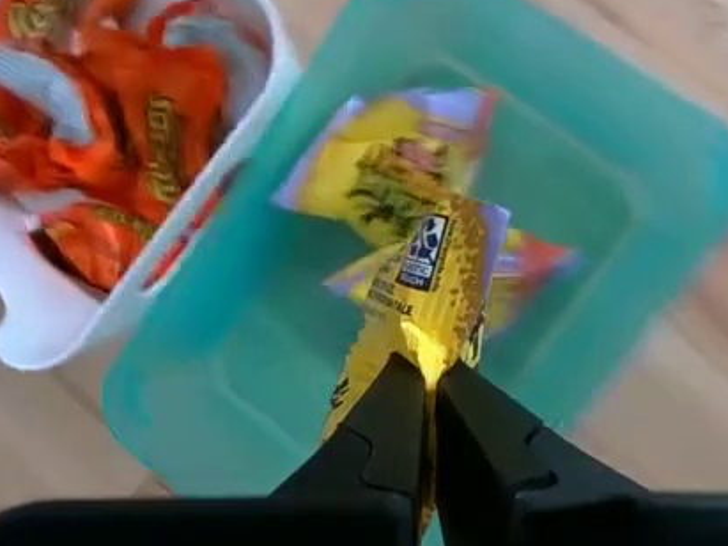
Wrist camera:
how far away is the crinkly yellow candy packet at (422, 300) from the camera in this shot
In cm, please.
Roughly 10.2 centimeters.
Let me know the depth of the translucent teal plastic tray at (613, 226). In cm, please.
Looks like 22.0 centimeters.
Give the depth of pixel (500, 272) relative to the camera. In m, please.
Its depth is about 0.202 meters.
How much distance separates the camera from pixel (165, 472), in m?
I'd estimate 0.258 meters.
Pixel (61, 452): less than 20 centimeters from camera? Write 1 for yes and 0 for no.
0
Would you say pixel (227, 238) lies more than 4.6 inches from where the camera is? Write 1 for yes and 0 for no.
1
